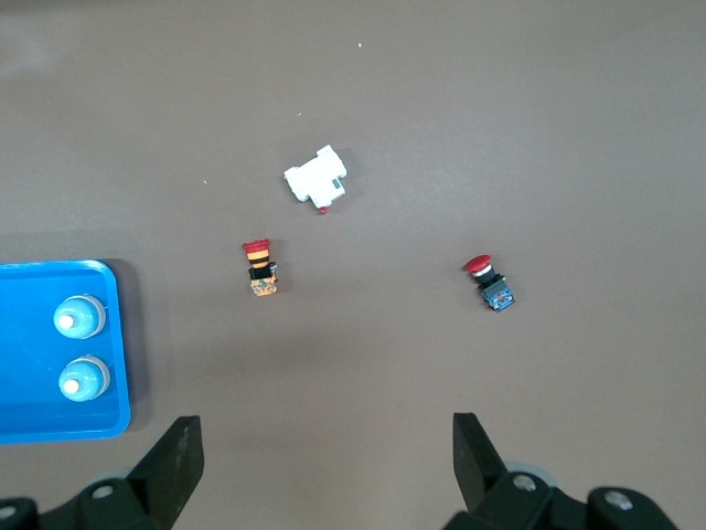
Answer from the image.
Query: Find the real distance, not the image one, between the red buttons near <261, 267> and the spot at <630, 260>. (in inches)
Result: 20.9
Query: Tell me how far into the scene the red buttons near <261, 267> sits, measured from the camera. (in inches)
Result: 23.5
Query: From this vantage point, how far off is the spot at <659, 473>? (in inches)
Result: 25.5
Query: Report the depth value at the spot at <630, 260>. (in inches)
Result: 24.3
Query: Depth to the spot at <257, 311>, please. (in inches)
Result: 24.8
